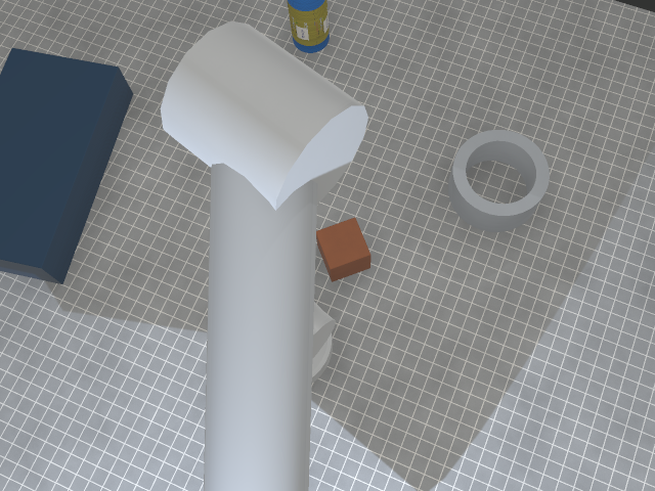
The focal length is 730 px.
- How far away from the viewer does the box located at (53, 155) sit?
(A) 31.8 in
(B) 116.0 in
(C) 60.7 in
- (A)
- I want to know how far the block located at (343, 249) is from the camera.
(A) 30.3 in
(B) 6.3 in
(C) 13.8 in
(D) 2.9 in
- (A)
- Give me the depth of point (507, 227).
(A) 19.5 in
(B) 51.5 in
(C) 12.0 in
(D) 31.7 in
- (D)
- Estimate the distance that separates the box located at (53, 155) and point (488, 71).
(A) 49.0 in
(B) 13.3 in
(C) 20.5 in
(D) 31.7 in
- (C)
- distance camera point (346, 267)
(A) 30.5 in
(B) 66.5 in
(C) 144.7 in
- (A)
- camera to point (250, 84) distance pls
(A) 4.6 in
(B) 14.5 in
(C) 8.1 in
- (B)
